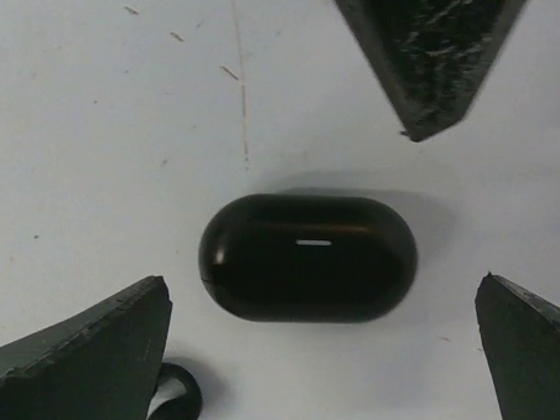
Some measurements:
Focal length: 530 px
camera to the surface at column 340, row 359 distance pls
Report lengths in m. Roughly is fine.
0.18 metres
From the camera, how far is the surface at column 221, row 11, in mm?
169 millimetres
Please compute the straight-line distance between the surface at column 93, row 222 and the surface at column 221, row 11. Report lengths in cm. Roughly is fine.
8 centimetres
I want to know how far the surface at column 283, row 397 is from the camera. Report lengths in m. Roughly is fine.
0.18 metres
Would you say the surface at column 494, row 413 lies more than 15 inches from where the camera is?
no
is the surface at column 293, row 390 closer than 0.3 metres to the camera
yes
